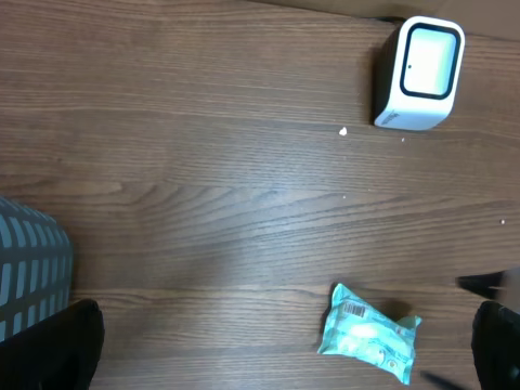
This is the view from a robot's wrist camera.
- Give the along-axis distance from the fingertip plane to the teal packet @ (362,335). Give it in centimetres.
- 23.6 cm
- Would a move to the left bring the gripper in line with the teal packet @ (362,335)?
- no
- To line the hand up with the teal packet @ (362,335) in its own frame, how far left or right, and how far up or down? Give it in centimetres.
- right: 9.5 cm and down: 26.5 cm
